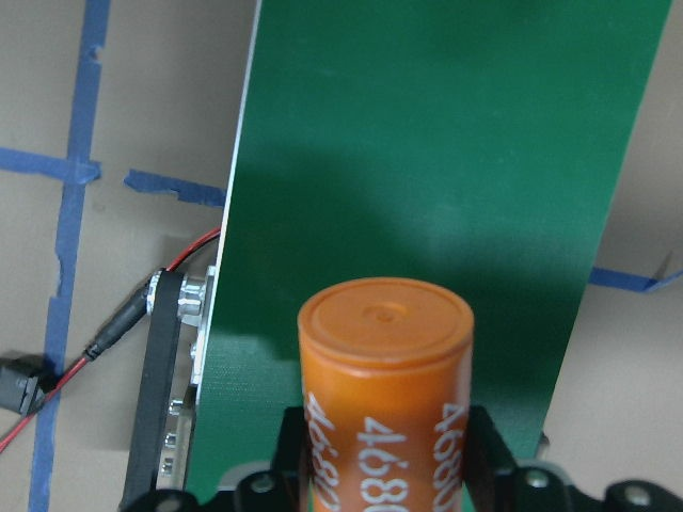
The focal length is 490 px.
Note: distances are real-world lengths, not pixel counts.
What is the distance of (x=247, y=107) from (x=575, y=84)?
0.120 metres

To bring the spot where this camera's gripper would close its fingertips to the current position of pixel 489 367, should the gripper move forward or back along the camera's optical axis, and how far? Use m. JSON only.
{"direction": "forward", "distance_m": 0.045}

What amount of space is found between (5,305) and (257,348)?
0.464 ft

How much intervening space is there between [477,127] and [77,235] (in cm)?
18.9

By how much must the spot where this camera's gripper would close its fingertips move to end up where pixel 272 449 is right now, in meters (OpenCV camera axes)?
(-0.041, 0.020, 0.039)

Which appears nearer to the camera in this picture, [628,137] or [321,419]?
[321,419]

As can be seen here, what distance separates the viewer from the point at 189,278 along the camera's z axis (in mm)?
215

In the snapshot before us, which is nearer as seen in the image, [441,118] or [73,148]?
[441,118]

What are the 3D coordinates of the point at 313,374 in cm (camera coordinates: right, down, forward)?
(-0.8, 3.0, 12.9)

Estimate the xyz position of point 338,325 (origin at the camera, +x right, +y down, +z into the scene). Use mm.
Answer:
(-1, 18, 130)

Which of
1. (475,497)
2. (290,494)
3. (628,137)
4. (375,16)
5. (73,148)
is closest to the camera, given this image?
(290,494)

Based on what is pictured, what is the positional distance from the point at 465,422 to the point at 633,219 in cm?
20.9

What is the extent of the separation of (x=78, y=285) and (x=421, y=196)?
173mm

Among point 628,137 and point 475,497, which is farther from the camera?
point 628,137

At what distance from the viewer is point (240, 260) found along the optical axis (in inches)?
7.07

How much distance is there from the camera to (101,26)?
21.9cm

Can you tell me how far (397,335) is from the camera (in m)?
0.125

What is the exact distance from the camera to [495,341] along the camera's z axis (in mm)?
203

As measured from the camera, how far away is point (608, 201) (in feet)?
0.644

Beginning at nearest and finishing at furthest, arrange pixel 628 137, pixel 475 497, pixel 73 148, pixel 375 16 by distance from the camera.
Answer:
1. pixel 475 497
2. pixel 375 16
3. pixel 628 137
4. pixel 73 148

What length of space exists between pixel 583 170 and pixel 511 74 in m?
0.047

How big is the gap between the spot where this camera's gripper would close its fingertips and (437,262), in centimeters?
6.8

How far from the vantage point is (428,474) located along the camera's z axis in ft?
0.433

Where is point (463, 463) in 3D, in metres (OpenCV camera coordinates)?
(0.036, 0.062, 0.148)

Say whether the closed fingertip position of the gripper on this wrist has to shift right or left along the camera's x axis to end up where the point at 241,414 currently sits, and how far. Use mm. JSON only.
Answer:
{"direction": "left", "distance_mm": 53}

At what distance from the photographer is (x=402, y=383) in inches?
4.68

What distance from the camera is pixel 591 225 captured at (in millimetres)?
198
